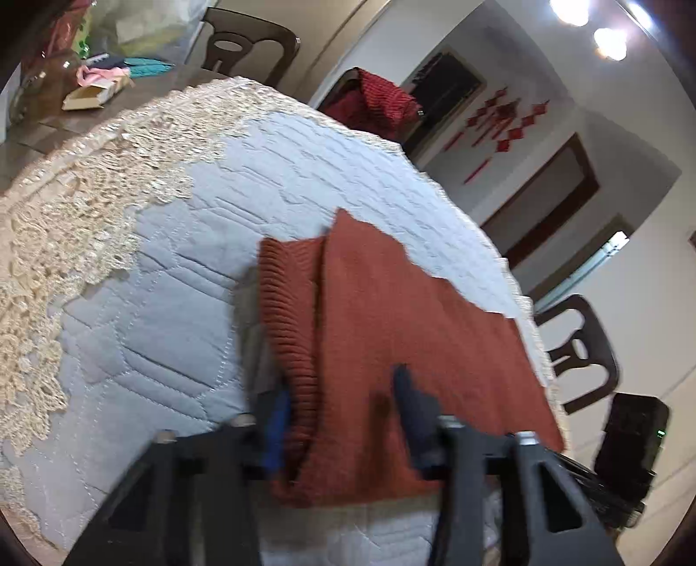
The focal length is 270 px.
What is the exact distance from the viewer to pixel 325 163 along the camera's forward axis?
30.8 centimetres

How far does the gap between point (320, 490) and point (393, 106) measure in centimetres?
112.2

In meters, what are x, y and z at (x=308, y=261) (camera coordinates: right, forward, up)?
(-0.021, 0.163, 0.024)

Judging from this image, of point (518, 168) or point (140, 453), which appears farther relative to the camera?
point (518, 168)

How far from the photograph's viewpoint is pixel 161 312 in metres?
0.10

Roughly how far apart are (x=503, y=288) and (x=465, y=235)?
0.13m

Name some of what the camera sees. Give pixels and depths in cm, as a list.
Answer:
- rust-red ribbed sweater (413,305): 19.6 cm
- quilted table cover (174,305): 10.7 cm
- red checked cloth (373,104): 81.9 cm

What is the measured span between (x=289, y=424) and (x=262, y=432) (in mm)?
25

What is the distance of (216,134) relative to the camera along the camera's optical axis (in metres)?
0.21

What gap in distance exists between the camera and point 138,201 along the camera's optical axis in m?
0.12

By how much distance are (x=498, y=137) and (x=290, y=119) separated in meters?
2.81

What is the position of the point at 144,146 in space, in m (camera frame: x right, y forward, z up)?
(-0.170, 0.153, 0.131)

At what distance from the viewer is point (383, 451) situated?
106 millimetres

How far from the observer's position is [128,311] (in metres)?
0.09

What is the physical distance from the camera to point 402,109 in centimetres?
84.5

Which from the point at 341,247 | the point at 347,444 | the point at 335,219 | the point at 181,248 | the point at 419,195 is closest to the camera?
the point at 347,444

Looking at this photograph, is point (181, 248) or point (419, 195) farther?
point (419, 195)

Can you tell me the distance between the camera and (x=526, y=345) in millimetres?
377
